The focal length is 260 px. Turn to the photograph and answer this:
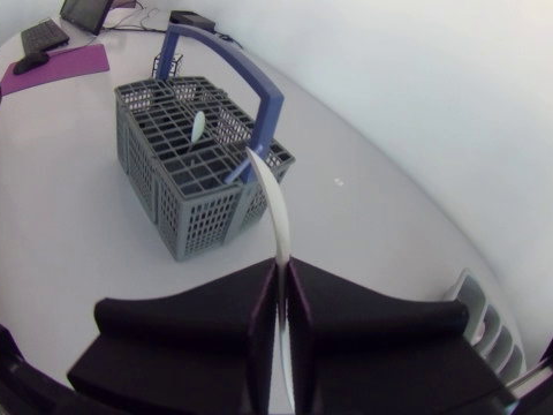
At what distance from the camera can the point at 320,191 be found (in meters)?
0.478

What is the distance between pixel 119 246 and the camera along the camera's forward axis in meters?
0.275

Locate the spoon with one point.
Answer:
(271, 197)

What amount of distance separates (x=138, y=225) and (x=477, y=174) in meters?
0.743

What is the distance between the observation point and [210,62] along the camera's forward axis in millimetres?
706

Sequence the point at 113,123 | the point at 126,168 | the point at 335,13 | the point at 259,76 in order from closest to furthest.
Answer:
1. the point at 259,76
2. the point at 126,168
3. the point at 113,123
4. the point at 335,13

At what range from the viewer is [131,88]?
281 mm

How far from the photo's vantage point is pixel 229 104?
1.111ft

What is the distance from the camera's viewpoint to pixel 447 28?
435 millimetres

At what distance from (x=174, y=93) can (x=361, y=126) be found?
1.908 ft

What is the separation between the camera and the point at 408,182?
646 mm

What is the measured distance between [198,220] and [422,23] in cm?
70.2

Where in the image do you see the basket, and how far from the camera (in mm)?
(187, 161), 244 mm

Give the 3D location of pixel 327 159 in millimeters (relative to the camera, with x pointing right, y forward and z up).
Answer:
(112, 561, 105)

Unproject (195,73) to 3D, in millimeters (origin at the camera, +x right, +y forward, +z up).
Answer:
(-226, 626, 364)

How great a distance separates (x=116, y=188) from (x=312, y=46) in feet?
2.369

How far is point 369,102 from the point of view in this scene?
0.679m

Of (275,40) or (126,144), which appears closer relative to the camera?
(126,144)

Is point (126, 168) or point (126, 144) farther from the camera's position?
point (126, 168)
